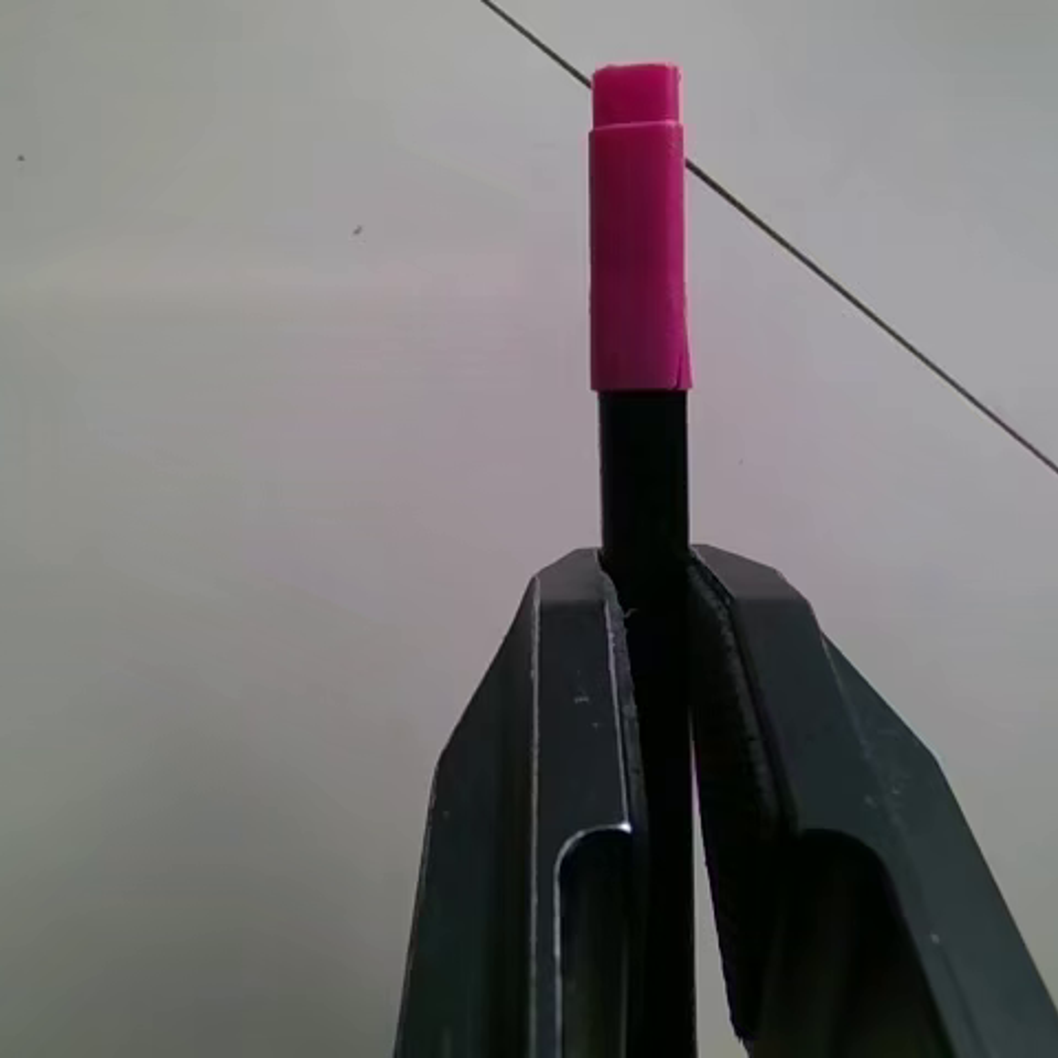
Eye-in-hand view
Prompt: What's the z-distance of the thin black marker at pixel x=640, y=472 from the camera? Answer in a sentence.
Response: Its depth is about 0.088 m.

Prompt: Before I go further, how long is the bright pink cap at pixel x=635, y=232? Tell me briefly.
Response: About 0.032 m, I think.

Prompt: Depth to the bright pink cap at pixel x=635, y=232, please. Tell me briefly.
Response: 0.086 m.

